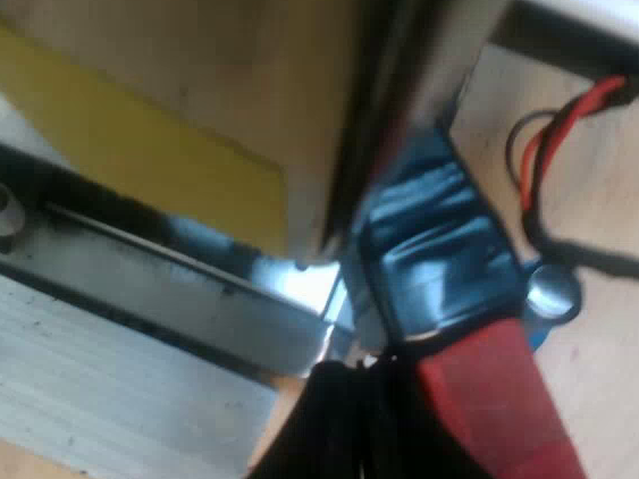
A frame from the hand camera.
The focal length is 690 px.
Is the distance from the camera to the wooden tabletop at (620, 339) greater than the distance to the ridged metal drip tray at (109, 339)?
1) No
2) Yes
2
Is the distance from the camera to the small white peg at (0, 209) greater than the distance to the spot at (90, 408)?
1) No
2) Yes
1
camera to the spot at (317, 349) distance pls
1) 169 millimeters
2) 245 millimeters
2
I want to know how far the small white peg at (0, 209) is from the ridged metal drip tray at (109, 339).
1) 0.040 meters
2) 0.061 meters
2
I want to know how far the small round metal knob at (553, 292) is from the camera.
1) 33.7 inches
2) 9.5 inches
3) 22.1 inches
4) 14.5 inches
2
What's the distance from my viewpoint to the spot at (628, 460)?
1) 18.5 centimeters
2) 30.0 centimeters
2
